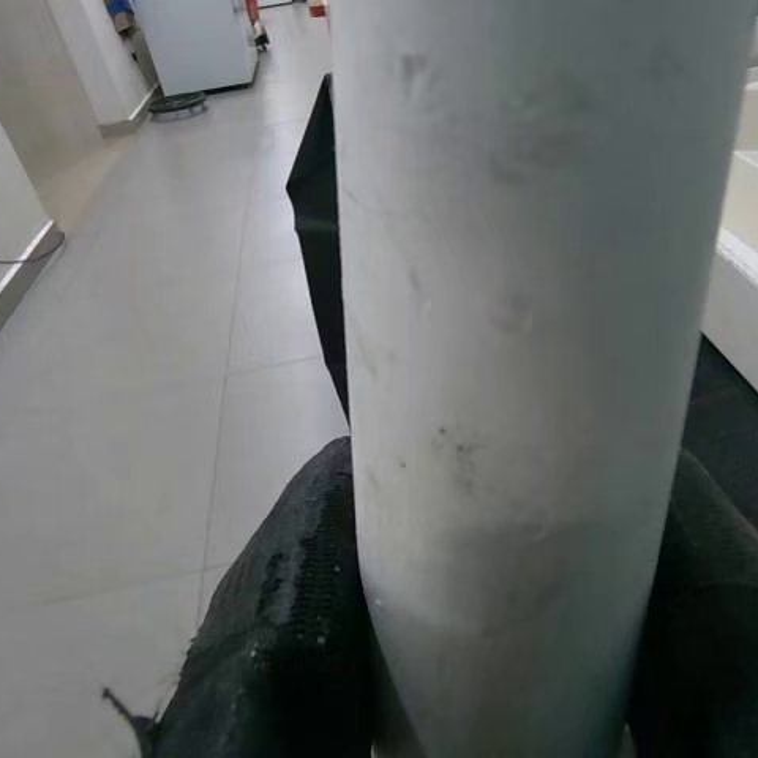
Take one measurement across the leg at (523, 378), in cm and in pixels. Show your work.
Physical size ≈ 3.2 cm
Edges: (348, 378), (692, 378)
Size in the image = 692 − 348 = 344 px
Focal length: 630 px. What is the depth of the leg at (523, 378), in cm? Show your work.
Depth = focal length × physical size / size in the image = 630 × 3.2 / 344 = 5.9 cm
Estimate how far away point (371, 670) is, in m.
0.063
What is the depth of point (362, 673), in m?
0.061
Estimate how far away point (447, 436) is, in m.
0.053
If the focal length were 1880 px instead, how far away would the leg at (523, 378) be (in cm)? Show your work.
Depth = focal length × physical size / size in the image = 1880 × 3.2 / 344 = 17.5 cm
